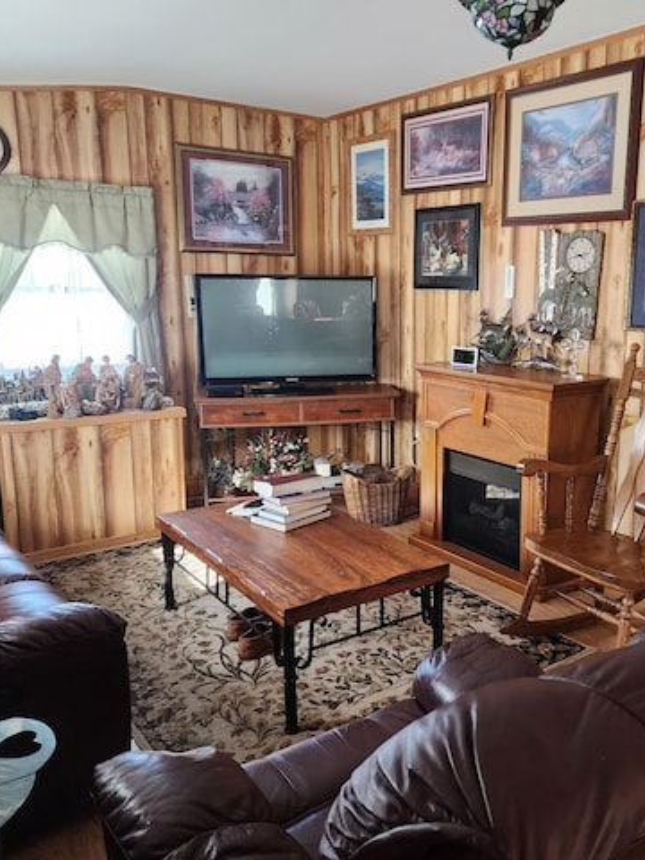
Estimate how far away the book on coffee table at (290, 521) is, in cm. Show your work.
Opposite edges: (251, 516), (330, 516)
True size ≈ 31.7 cm
Size in pixels = 330 - 251 = 79 px
Focal length ≈ 730 px
Depth = focal length × true size / size in pixels = 730 × 31.7 / 79 = 292.9 cm
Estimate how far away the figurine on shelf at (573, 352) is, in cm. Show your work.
Opposite edges: (576, 328), (573, 378)
True size ≈ 25.0 cm
Size in pixels = √((576 - 573)² + (378 - 328)²) = 50 px
Depth = focal length × true size / size in pixels = 730 × 25.0 / 50 = 365.0 cm
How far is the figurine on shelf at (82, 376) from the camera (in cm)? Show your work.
Opposite edges: (85, 357), (85, 400)
True size ≈ 23.6 cm
Size in pixels = 400 - 357 = 43 px
Depth = focal length × true size / size in pixels = 730 × 23.6 / 43 = 400.7 cm
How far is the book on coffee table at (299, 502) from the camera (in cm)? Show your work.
Opposite edges: (263, 508), (331, 498)
True size ≈ 27.2 cm
Size in pixels = √((331 - 263)² + (508 - 498)²) = 69 px
Depth = focal length × true size / size in pixels = 730 × 27.2 / 69 = 287.8 cm
